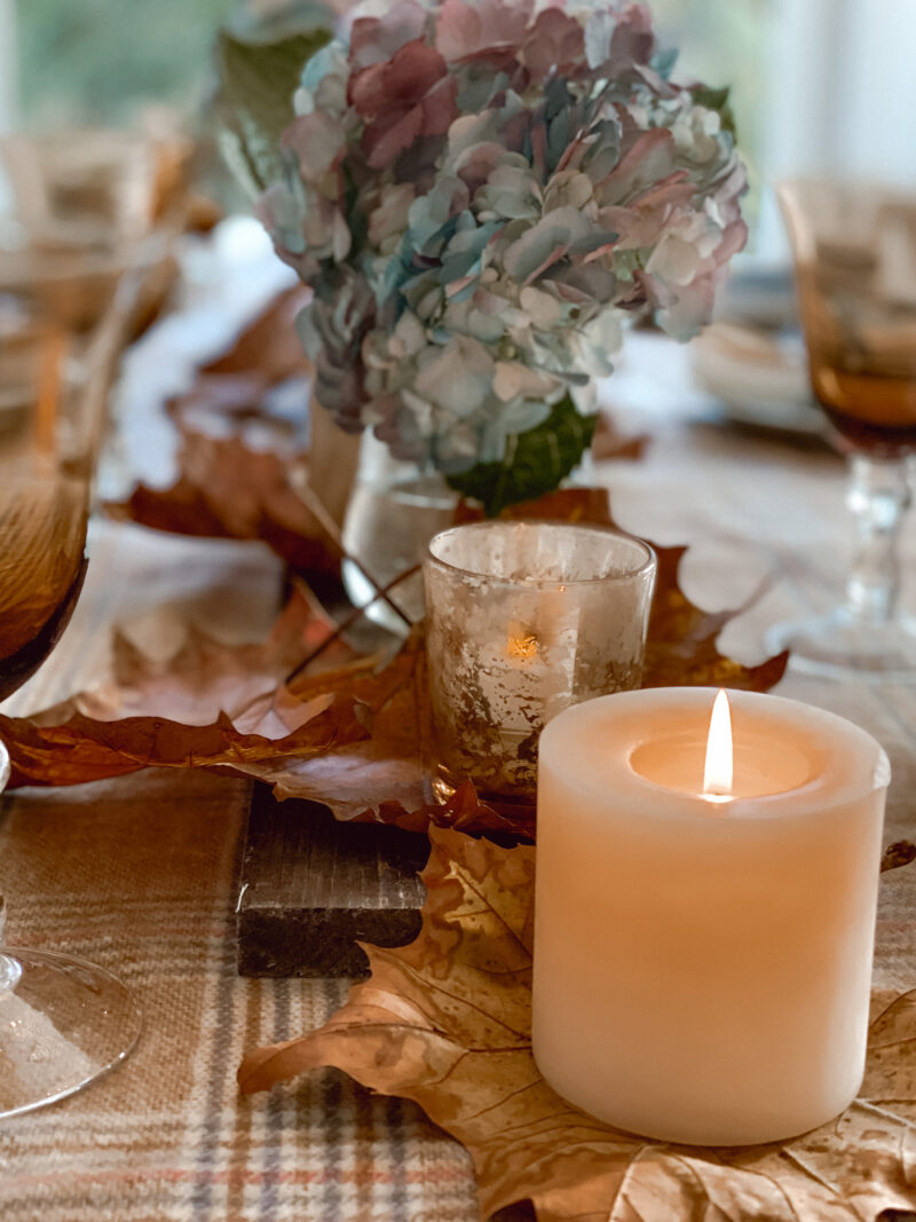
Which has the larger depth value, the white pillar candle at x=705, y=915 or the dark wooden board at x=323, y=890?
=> dark wooden board
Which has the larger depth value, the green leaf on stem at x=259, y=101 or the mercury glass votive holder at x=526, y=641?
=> green leaf on stem
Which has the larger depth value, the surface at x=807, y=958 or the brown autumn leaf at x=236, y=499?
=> brown autumn leaf at x=236, y=499
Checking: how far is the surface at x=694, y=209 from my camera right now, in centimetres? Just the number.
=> 67.3
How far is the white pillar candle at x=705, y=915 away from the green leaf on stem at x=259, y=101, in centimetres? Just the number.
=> 40.1
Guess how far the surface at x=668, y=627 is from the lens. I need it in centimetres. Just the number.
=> 72.0
